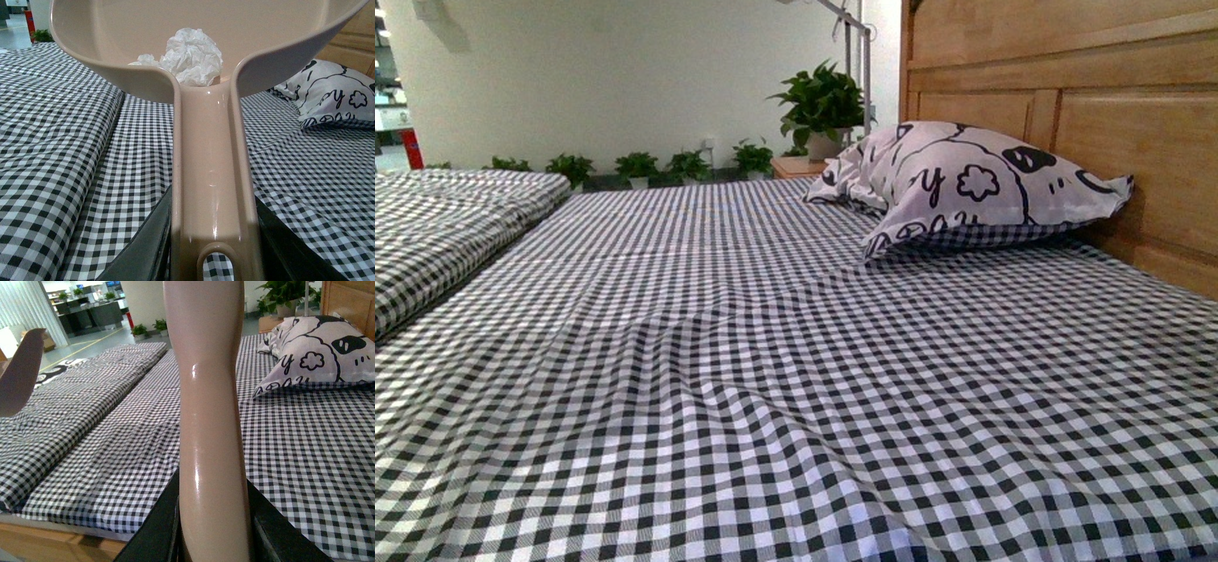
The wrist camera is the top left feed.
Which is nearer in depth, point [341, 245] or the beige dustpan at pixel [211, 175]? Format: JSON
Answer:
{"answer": "beige dustpan at pixel [211, 175]"}
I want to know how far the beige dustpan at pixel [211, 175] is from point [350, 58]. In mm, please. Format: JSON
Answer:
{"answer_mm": 1251}
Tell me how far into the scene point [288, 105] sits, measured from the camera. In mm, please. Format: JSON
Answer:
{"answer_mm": 1030}
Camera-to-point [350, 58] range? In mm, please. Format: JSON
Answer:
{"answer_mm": 1038}
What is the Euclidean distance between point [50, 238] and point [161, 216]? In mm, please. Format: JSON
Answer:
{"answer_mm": 273}
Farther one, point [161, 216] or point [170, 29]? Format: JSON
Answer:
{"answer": "point [170, 29]"}
